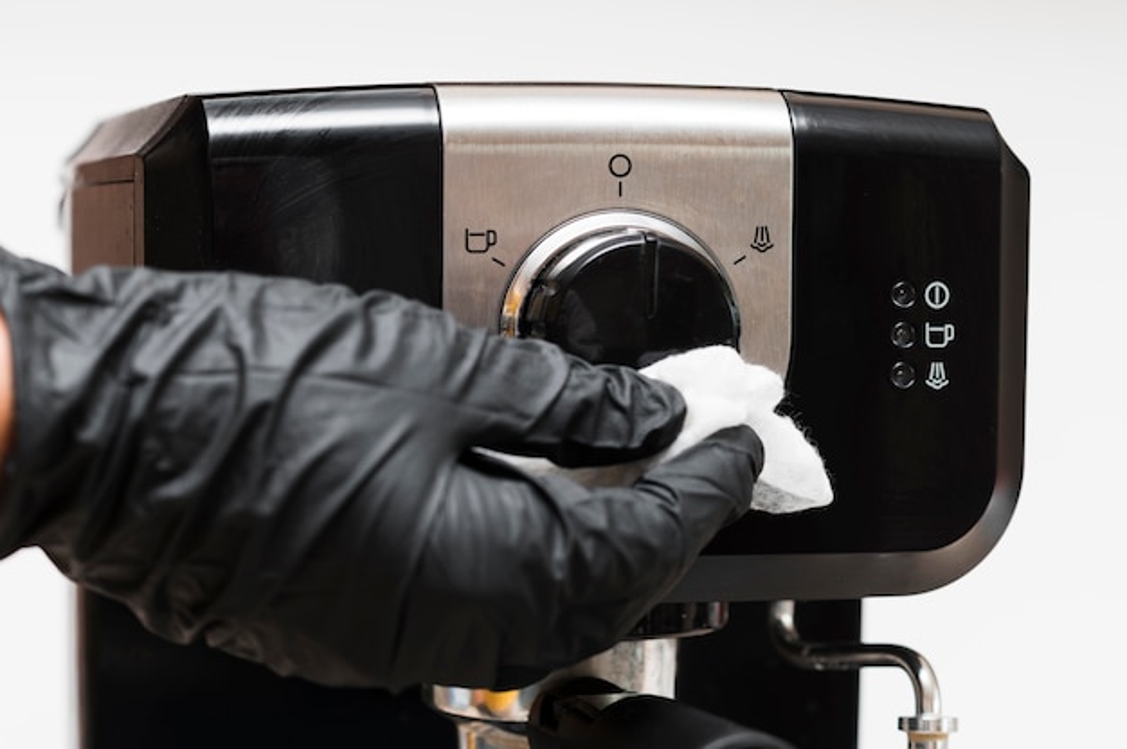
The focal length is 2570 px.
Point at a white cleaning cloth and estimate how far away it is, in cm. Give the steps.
Pixel: (717, 411)
Endpoints: (508, 458), (818, 454)
Size in the image = sqrt((818 - 508)^2 + (458 - 454)^2) = 310 px
Actual size: about 7.4 cm
Distance from the camera = focal length * actual size / size in the image = 2570 * 7.4 / 310 = 61.3 cm
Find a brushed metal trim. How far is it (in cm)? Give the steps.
Pixel: (620, 175)
Endpoints: (443, 168), (793, 204)
Size in the image = sqrt((793 - 443)^2 + (204 - 168)^2) = 352 px
Actual size: about 9.0 cm
Distance from the camera = focal length * actual size / size in the image = 2570 * 9.0 / 352 = 65.7 cm
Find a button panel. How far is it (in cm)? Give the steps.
Pixel: (924, 330)
Endpoints: (924, 287), (924, 386)
Size in the image = 386 - 287 = 99 px
Actual size: about 2.6 cm
Distance from the camera = focal length * actual size / size in the image = 2570 * 2.6 / 99 = 67.5 cm
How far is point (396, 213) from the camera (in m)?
0.644
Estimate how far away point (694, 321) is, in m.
0.643
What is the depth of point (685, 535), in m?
0.572
